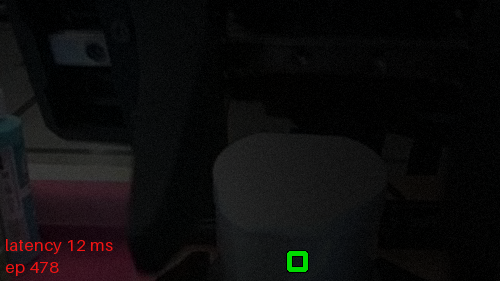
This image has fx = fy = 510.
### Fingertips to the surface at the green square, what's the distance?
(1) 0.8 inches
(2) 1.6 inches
(2) 1.6 inches

